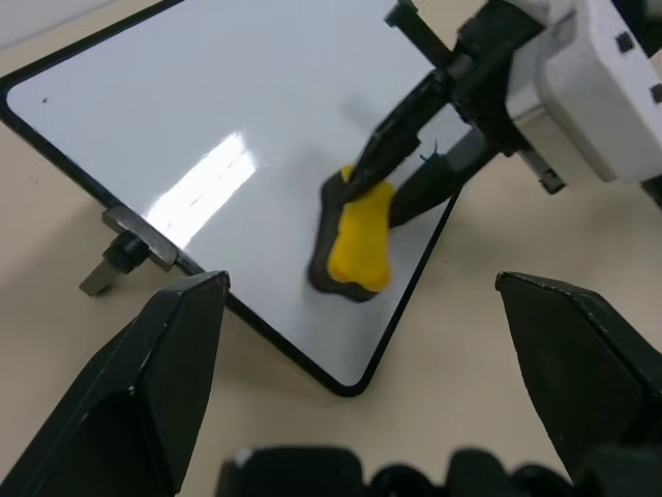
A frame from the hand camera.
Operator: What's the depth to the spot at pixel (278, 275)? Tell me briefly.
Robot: About 15.5 cm from the camera.
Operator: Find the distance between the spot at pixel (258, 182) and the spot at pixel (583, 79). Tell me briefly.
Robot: About 11.3 cm apart.
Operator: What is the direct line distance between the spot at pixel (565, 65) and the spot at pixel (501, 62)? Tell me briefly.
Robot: About 5.0 cm, straight-line.
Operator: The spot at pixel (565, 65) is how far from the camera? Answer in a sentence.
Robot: The spot at pixel (565, 65) sits about 10.3 cm away.
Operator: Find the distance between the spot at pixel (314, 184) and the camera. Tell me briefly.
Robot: 17.5 cm or so.
